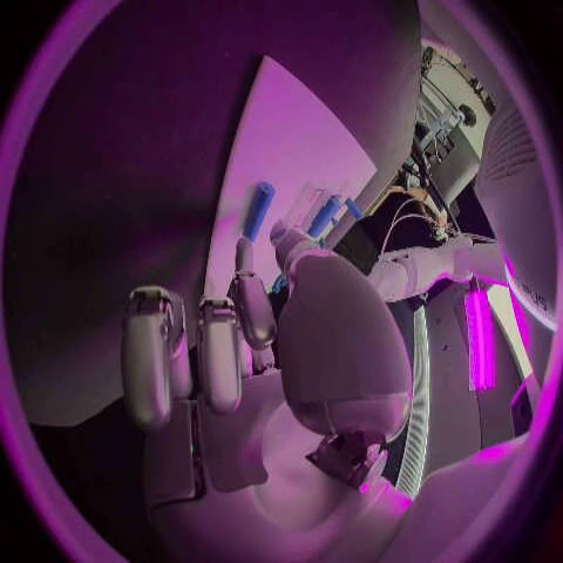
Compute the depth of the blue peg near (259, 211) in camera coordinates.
~12.9 centimetres
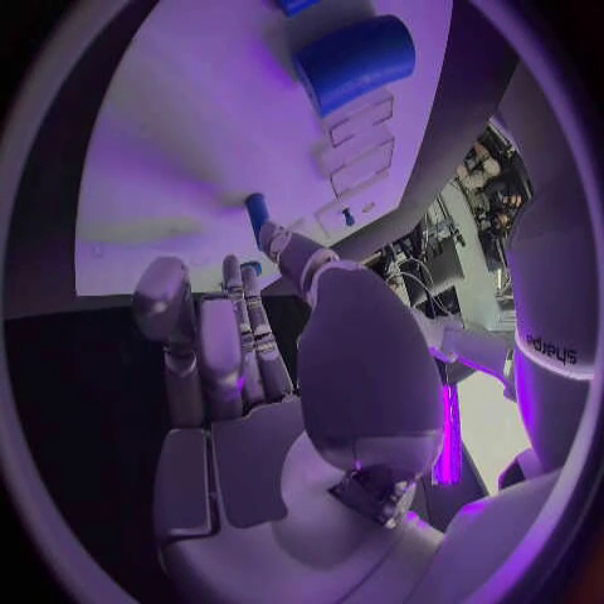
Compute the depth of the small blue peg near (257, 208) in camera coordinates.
~13.0 centimetres
